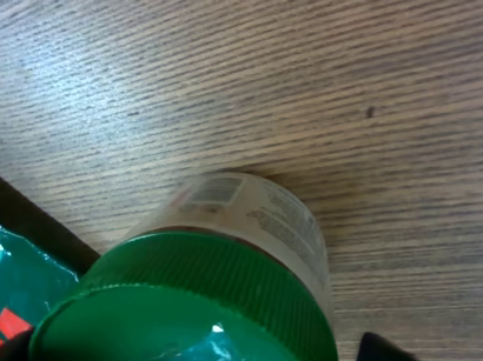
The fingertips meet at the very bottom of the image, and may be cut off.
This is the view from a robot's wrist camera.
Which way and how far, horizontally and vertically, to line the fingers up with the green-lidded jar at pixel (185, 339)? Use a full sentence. Lining up the fingers on the green-lidded jar at pixel (185, 339) means moving them 0.2 centimeters to the left and 2.2 centimeters up.
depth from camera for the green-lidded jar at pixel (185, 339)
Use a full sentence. From the viewpoint of this photo, the green-lidded jar at pixel (185, 339) is 6.7 centimeters away.
